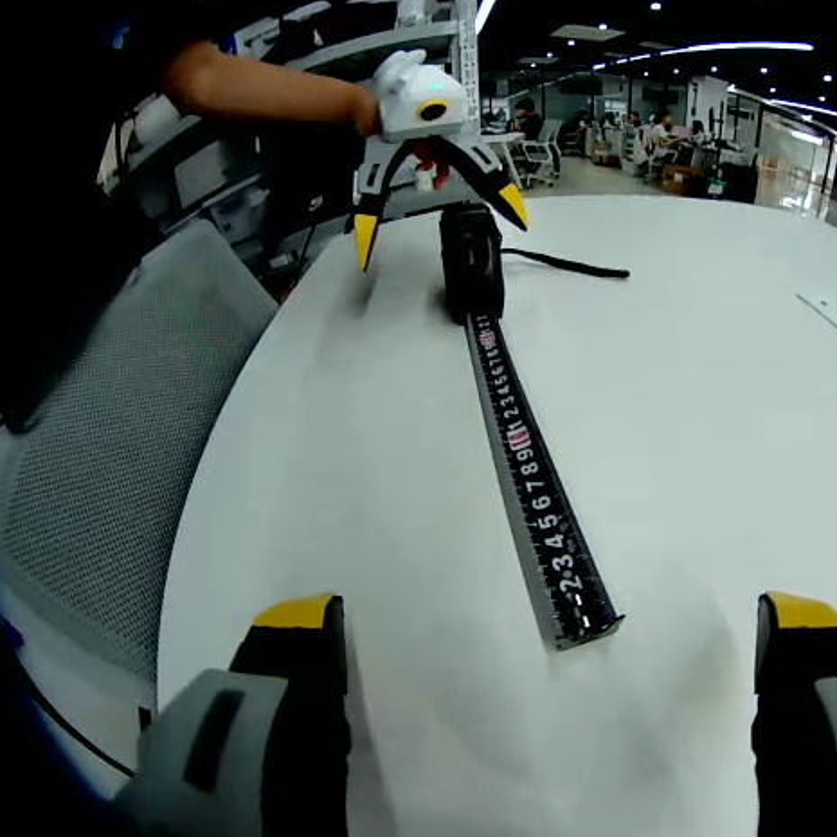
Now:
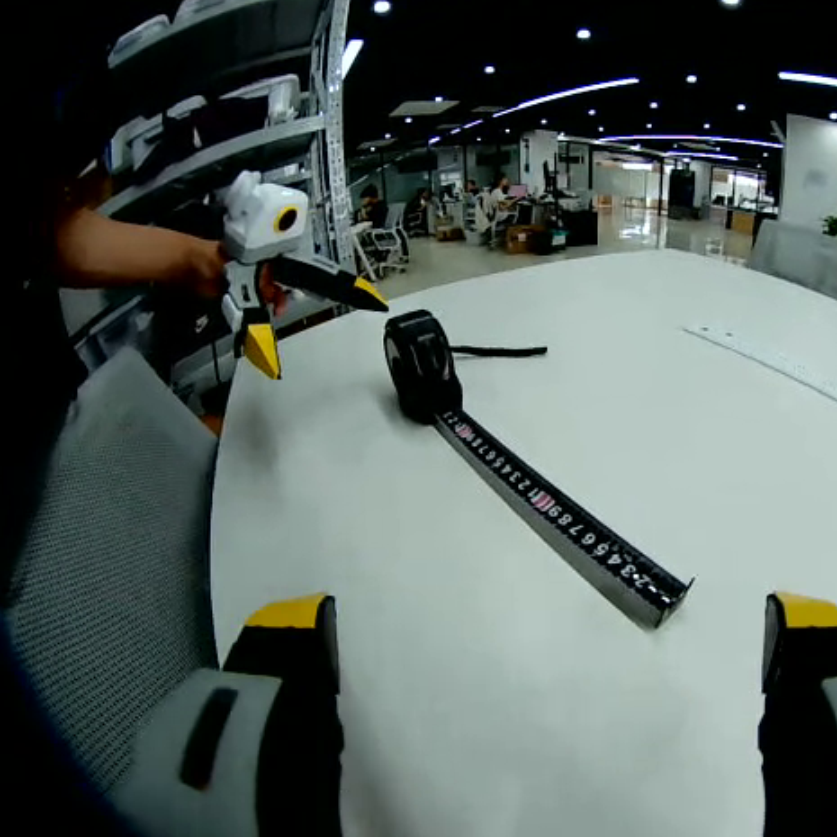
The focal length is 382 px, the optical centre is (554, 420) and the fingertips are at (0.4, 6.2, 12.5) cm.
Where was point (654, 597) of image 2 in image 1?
[571, 615]
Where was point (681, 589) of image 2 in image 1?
[609, 619]
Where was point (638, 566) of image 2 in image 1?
[576, 562]
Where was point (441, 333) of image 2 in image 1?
[491, 224]
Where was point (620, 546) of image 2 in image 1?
[569, 526]
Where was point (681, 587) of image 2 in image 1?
[610, 617]
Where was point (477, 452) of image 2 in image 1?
[487, 364]
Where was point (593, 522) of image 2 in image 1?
[555, 484]
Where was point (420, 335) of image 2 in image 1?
[467, 228]
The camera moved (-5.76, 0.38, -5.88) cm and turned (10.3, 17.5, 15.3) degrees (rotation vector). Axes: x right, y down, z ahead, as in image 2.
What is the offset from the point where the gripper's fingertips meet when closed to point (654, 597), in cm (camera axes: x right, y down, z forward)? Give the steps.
Match in image 1: (571, 615)
Lens distortion: large, but it has little effect on this depth
Corrected for the turn = (571, 615) rotated by (-10.3, -17.5, -15.3) degrees = (517, 717)
Disparity in x = 517 - 654 = -137 px
Pixels from centre = 517 - 554 = -37 px
Depth = (focal length · move right - pixels from centre · move ahead) / disparity = (382 · (-5.76) - (-37) · (-5.88)) / (-137) = (-2200.32 - 217.56) / (-137) = -2417.88 / (-137) = 17.6 cm
Right of the camera ≈ 5.2 cm
Down from the camera ≈ 9.0 cm
Offset = (right, down, depth) - fingertips = (5.2, 9.0, 17.6) - (0.4, 6.2, 12.5) = (4.8, 2.8, 5.1) cm
Between the fingers? no
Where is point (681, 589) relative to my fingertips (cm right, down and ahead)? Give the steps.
Match in image 1: (609, 619)
Lens distortion: large, but it has little effect on this depth
Corrected for the turn = (609, 619) rotated by (-10.3, -17.5, -15.3) degrees = (558, 702)
Disparity in x = 558 - 681 = -123 px
Pixels from centre = 558 - 554 = 4 px
Depth = (focal length · move right - pixels from centre · move ahead) / disparity = (382 · (-5.76) - 4 · (-5.88)) / (-123) = (-2200.32 - (-23.52)) / (-123) = -2176.8 / (-123) = 17.7 cm
Right of the camera ≈ 6.6 cm
Down from the camera ≈ 8.8 cm
Offset = (right, down, depth) - fingertips = (6.6, 8.8, 17.7) - (0.4, 6.2, 12.5) = (6.2, 2.6, 5.2) cm
Between the fingers? no
